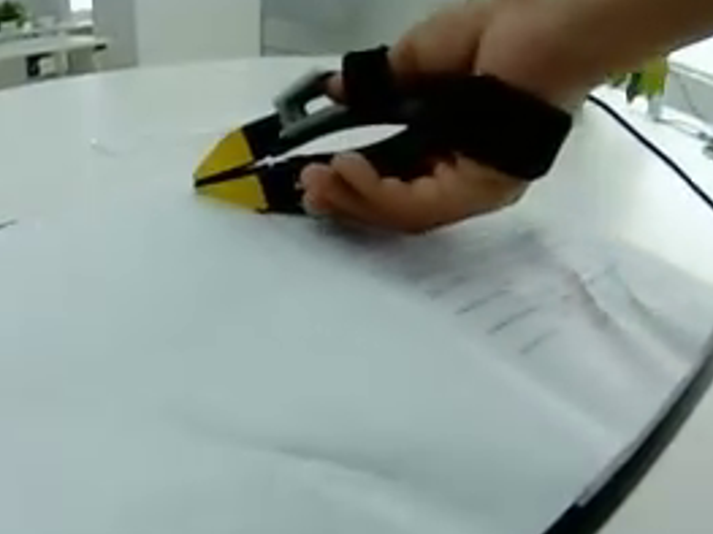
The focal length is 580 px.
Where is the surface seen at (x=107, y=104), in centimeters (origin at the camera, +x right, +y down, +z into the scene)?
(-29.5, -21.2, 64.1)

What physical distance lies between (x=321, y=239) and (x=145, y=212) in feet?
0.343

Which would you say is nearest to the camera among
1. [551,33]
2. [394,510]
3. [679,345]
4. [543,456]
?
[394,510]

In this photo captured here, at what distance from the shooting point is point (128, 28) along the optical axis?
98.95 inches

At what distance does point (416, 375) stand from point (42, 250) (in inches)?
7.77

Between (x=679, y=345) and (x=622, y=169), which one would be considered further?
(x=622, y=169)

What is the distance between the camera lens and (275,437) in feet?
0.530

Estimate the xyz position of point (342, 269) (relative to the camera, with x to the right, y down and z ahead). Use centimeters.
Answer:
(-0.6, 0.1, 25.7)

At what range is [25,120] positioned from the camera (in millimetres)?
576

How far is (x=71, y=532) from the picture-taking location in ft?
0.397

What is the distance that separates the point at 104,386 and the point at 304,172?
0.462 ft

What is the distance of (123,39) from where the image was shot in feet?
8.453

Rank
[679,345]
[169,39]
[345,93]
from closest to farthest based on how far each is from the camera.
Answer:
[679,345]
[345,93]
[169,39]

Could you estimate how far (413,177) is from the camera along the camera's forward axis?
0.255 meters

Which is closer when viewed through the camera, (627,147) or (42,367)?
(42,367)

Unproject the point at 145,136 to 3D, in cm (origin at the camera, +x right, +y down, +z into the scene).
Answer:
(-18.5, -12.3, 48.5)

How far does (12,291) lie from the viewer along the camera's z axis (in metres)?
0.224

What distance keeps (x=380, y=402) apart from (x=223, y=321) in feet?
0.238

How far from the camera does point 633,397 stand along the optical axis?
194mm

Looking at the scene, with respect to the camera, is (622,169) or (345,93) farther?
(622,169)

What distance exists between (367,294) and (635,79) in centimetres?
89.6

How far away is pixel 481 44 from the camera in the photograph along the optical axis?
0.220m

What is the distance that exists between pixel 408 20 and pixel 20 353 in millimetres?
3087
